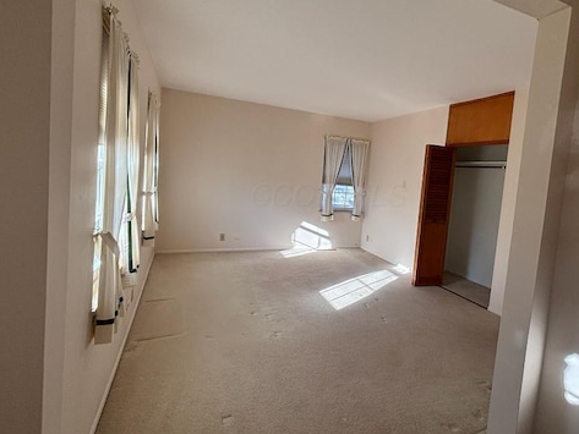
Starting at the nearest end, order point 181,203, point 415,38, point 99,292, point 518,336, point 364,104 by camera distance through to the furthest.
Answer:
point 518,336
point 99,292
point 415,38
point 364,104
point 181,203

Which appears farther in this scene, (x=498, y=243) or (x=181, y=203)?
(x=181, y=203)

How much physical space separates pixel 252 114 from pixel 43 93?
4.34m

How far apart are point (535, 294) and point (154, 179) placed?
12.6 feet

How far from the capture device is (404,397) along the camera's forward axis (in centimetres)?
191

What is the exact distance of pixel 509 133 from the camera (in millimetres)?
2827

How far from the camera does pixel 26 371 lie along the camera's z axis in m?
0.89

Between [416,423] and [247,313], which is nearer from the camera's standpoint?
[416,423]

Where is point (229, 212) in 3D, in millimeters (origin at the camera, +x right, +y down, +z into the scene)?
(-949, -115, 5077)

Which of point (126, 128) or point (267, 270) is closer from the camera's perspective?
point (126, 128)

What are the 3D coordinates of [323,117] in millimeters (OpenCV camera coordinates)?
(674, -1854, 5181)

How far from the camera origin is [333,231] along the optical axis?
560 cm

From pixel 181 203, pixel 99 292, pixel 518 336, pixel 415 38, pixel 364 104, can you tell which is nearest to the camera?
pixel 518 336

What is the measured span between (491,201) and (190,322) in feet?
13.5

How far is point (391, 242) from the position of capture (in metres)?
4.83

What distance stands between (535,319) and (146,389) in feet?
7.13

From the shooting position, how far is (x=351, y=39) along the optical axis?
7.01ft

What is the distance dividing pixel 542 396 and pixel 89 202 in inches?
81.2

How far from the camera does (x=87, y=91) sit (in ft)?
4.12

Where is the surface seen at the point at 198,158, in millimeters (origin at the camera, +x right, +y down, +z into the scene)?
(-1387, -968, 4803)

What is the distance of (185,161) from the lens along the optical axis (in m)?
4.76

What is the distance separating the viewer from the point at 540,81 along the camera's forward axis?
99 centimetres

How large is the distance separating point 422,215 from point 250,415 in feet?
10.1
